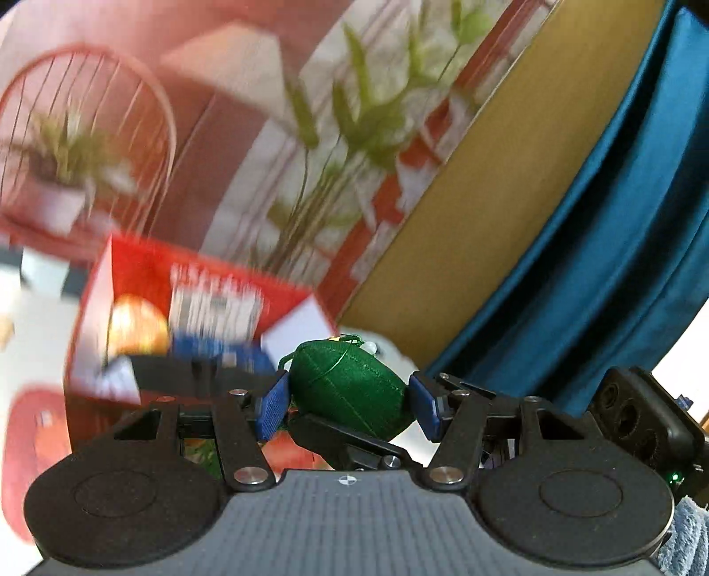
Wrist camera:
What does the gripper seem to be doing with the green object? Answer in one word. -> Grasping
For the log: distance between the blue curtain at (621,231) and the red box at (142,270)? [centimetres] No need to be exact. Just the number. -> 80
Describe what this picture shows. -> A black gripper with blue fingertips holds a dark green object in front of an open red box on a light surface, with a blue curtain and a mural of plants and a chair behind.
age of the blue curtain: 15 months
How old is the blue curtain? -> The blue curtain is 15 months old.
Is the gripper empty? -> No, it's holding something.
